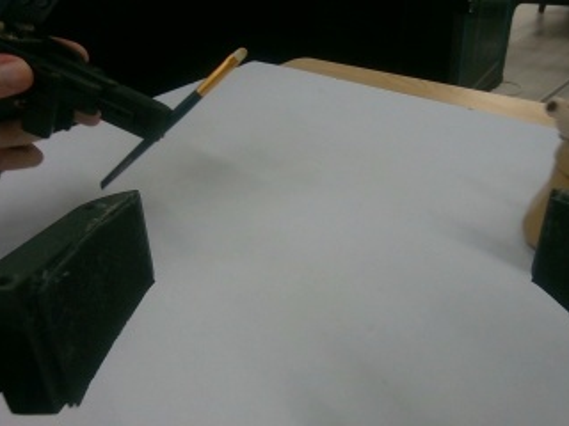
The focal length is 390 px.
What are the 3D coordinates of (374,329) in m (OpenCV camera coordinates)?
(0.051, 0.065, 0.213)

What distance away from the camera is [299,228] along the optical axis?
0.295m

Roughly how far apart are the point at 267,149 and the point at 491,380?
11.68 inches

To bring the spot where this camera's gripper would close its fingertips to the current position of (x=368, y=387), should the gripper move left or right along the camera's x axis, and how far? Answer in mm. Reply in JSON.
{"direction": "right", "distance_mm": 24}

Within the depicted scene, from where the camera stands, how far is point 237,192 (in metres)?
0.349

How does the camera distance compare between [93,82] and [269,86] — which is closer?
[93,82]

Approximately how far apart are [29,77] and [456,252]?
11.26 inches

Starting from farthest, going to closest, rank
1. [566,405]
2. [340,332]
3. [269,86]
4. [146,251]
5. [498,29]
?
[498,29] > [269,86] > [340,332] > [566,405] > [146,251]

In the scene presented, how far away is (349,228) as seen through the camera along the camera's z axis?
0.285 m

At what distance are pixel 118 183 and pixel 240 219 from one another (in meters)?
0.161

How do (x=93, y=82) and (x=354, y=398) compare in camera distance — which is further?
(x=93, y=82)

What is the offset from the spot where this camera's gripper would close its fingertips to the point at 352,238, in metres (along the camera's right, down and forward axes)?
(0.032, 0.010, 0.163)

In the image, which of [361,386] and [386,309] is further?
[386,309]

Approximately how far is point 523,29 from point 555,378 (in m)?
3.557

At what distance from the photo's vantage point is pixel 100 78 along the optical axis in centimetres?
28.1

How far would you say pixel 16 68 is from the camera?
0.236 meters

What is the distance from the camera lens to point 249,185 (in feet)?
1.164

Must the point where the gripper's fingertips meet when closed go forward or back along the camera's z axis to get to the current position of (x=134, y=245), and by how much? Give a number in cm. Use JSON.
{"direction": "back", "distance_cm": 2.7}

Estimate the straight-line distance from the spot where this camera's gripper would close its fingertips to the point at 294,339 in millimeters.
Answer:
124

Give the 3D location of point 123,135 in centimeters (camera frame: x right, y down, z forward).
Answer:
(-20.0, -9.7, 49.9)

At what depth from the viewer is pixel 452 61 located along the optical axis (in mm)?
1448

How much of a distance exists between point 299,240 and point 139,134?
13.5cm

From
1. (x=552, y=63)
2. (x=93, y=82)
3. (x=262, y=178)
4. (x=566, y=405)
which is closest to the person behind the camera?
(x=566, y=405)

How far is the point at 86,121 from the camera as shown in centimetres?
28.8

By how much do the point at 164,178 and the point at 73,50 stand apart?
137mm

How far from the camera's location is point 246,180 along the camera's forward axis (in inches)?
14.31

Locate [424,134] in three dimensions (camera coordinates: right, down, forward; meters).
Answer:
(0.142, -0.080, 0.381)
